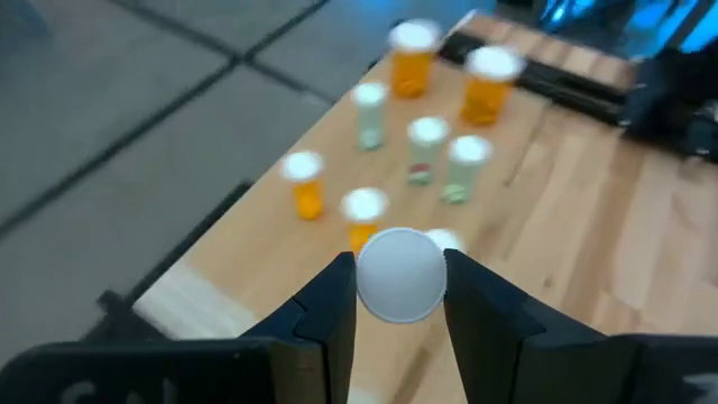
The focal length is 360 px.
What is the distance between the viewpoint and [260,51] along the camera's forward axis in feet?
6.67

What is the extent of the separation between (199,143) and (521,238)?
1.56m

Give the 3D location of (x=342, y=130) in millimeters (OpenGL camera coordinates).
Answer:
(-21, 77, -377)

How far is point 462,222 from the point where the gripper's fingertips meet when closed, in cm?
22.0

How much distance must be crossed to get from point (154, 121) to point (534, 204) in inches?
70.63

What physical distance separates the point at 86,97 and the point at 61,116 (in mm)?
155

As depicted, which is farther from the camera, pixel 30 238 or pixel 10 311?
pixel 30 238

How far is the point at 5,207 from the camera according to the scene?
1.48 meters

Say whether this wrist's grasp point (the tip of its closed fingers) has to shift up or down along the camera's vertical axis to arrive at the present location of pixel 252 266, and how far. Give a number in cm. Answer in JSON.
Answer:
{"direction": "down", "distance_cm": 3.0}

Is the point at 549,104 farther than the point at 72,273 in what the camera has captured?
No

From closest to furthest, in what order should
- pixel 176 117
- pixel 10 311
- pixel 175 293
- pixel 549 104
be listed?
pixel 175 293 → pixel 549 104 → pixel 10 311 → pixel 176 117

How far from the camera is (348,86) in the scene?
1.86 metres

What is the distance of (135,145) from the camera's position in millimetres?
1653

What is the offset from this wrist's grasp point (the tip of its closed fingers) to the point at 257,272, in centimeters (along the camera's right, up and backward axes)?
(-9.4, -3.4, -17.9)

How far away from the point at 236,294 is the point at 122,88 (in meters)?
2.08

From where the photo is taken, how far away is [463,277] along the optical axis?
0.282 feet

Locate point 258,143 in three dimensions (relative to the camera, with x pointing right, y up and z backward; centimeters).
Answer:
(-47.2, 28.3, -164.7)

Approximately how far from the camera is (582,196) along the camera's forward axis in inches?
20.08

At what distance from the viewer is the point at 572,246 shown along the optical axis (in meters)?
0.47

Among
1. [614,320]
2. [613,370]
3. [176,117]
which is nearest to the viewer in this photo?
[613,370]

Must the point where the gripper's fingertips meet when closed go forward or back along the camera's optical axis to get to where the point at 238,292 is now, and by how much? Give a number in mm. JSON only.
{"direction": "forward", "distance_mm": 170}

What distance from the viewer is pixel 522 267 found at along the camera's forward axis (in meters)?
0.45

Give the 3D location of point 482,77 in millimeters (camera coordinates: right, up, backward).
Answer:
(111, 117, -334)

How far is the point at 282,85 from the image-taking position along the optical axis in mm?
1868

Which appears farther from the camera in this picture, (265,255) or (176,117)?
(176,117)

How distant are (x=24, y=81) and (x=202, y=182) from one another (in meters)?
1.30

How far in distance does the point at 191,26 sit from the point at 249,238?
236.4cm
